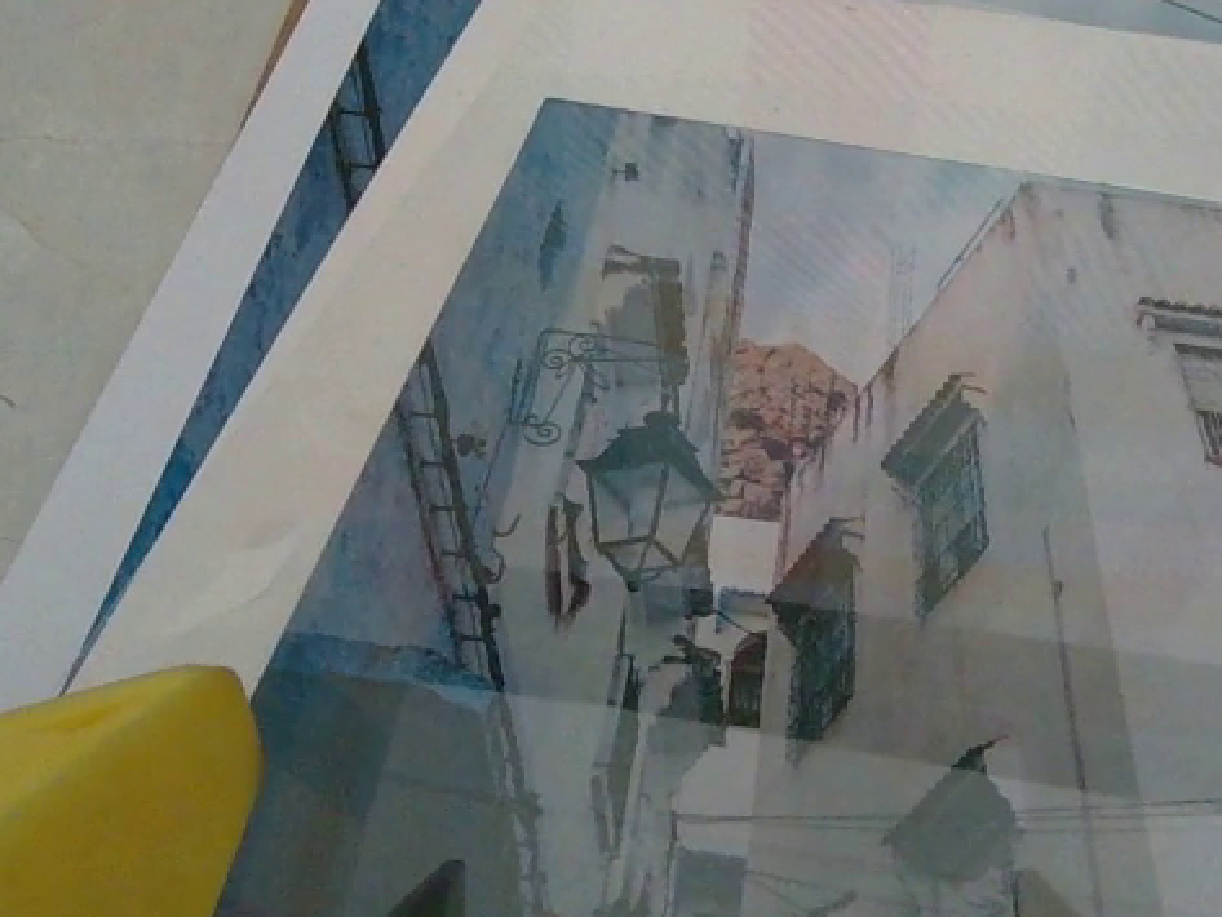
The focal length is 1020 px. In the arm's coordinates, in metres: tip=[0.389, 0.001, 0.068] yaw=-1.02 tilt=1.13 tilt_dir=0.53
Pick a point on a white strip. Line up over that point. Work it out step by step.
White strip: pixel (45, 608)
Going straight down, the gripper lands at: (744, 848)
Error right in the picture ≈ -0.104 m
Error up in the picture ≈ 0.033 m
Picture right, in the arm's axes = (cos(yaw), sin(yaw)) = (cos(-1.02), sin(-1.02)) = (0.523, -0.852)
Picture up, in the arm's axes = (-sin(yaw), cos(yaw)) = (0.852, 0.523)
Move = error right × picture right + error up × picture up = -0.104 × (0.523, -0.852) + 0.033 × (0.852, 0.523) = (-0.026, 0.106) m
New position = tip + move = (0.389, 0.001) + (-0.026, 0.106) = (0.363, 0.107) m
Distance to move = √((-0.026)² + 0.106²) = 0.109 m
Lined up to begin with (within 0.02 m)? 0.109 ≥ 0.02, so no
